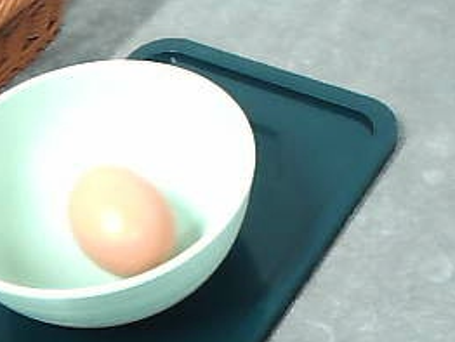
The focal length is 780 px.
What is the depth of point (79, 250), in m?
0.358
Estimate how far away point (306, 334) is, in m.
0.333
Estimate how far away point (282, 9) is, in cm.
47.2
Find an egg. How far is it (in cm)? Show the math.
Pixel: (120, 219)
Edge pixels: (85, 256), (155, 186)
Size in pixels = sqrt((155 - 85)^2 + (256 - 186)^2) = 99 px
Physical size ≈ 4.3 cm
Distance = focal length * physical size / size in pixels = 780 * 4.3 / 99 = 33.9 cm
